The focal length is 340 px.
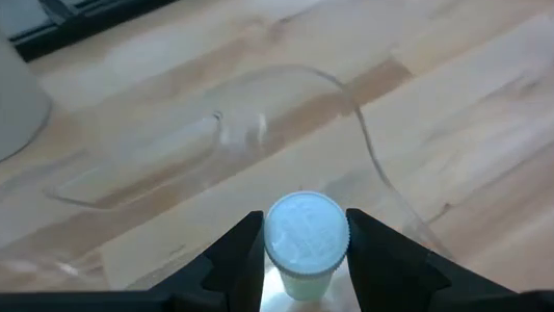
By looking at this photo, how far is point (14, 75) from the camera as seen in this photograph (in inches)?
10.13

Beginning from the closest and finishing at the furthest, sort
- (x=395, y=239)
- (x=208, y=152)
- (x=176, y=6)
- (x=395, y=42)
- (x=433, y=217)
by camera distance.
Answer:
(x=395, y=239) < (x=433, y=217) < (x=208, y=152) < (x=395, y=42) < (x=176, y=6)

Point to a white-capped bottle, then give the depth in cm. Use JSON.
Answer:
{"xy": [302, 242], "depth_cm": 9.3}

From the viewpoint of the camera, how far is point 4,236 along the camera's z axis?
22.6 cm

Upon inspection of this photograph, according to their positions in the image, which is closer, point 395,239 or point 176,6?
point 395,239

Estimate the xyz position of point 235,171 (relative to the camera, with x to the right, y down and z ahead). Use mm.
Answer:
(-30, 11, 241)

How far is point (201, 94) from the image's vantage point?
284mm

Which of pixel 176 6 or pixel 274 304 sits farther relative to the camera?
pixel 176 6

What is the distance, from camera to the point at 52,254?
0.216 metres

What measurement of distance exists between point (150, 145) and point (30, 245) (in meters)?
0.104

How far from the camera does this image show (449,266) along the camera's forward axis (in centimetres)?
6.6

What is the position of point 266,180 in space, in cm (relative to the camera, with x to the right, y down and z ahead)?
(-0.7, 1.7, 23.4)

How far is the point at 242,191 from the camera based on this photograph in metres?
0.231

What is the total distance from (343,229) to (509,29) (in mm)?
306

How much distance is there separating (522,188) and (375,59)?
0.147 meters

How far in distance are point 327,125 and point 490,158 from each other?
0.372ft

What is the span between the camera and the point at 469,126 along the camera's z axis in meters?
0.247

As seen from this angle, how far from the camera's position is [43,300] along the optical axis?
3.5cm
